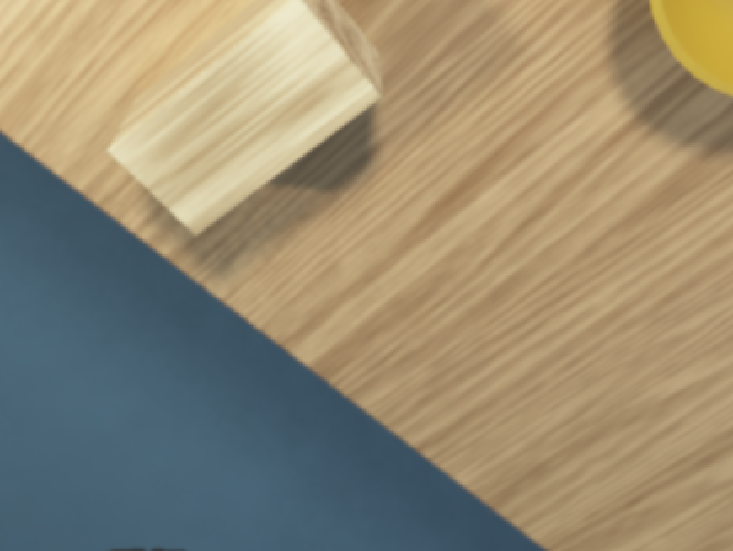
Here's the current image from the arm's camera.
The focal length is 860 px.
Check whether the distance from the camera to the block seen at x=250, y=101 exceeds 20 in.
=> No.
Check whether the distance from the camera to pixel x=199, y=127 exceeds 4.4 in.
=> Yes.
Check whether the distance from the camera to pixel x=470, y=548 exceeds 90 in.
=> No.
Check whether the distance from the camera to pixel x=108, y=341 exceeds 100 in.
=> No.
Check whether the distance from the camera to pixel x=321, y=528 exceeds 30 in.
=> Yes.
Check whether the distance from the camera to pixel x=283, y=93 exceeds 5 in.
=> Yes.
